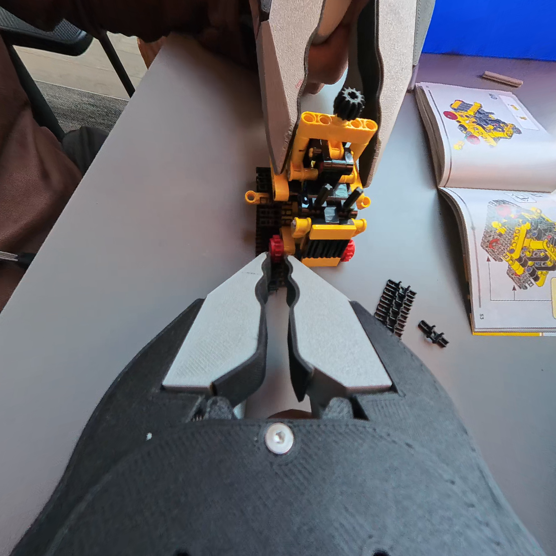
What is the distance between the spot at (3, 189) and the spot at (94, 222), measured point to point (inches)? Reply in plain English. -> Just about 5.5 inches.
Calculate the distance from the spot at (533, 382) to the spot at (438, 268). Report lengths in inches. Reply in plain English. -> approx 3.6 inches
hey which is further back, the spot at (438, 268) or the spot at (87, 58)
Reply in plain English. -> My answer is the spot at (87, 58).
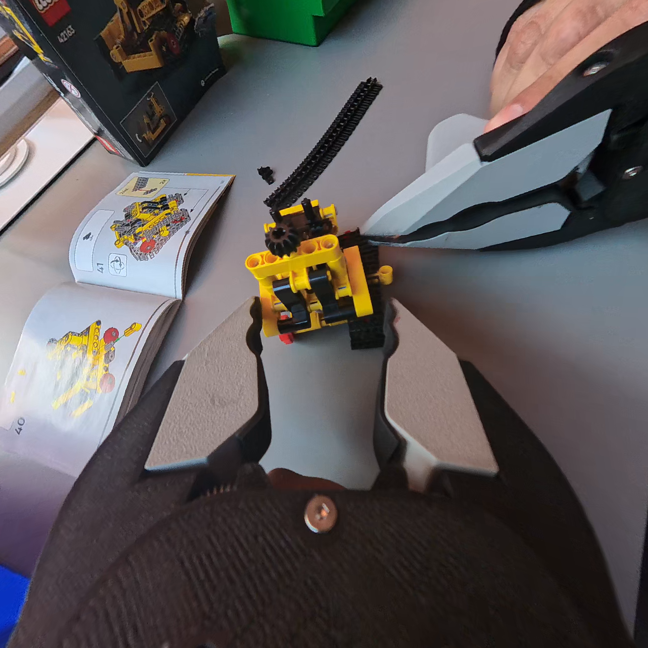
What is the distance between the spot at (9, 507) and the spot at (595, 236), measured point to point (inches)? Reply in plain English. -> Just about 15.3 inches.
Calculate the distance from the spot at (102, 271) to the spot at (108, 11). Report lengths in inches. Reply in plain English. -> approx 7.0 inches
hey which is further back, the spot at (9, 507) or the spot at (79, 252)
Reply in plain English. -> My answer is the spot at (79, 252).
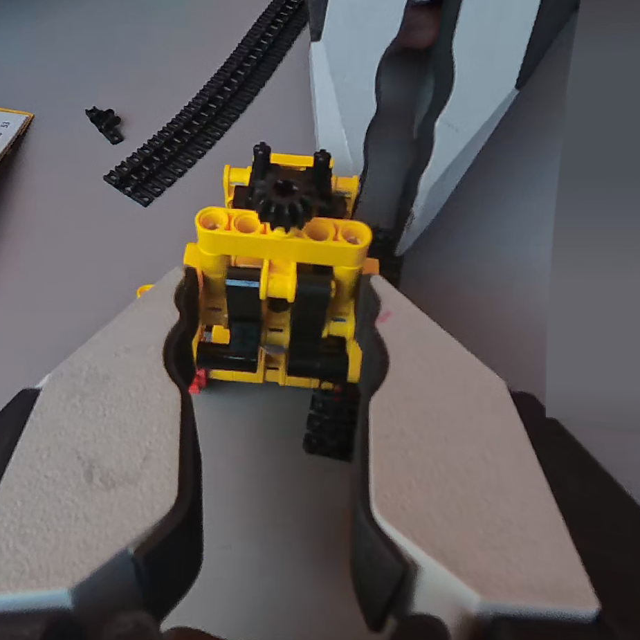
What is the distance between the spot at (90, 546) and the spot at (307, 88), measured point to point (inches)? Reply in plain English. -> Just about 9.2 inches.
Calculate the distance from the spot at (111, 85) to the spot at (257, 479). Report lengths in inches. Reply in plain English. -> approx 7.0 inches
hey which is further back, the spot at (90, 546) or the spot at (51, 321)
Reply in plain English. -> My answer is the spot at (51, 321).
